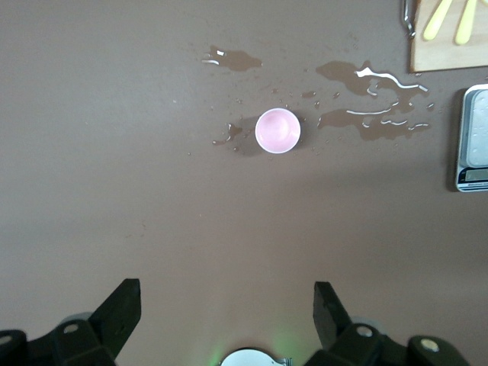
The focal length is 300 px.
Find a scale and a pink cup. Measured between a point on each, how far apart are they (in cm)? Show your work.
Scale: pixel (471, 173), depth ≈ 57.3 cm
Pink cup: pixel (278, 126), depth ≈ 56.2 cm
Difference across the image ≈ 39.0 cm
Depth difference = 57.3 - 56.2 = 1.1 cm
Total distance = sqrt(difference across the image^2 + depth difference^2) = sqrt(39.0^2 + 1.1^2) = 39.0 cm
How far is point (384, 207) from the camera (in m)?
0.624
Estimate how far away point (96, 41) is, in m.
0.557
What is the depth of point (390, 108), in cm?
57.3
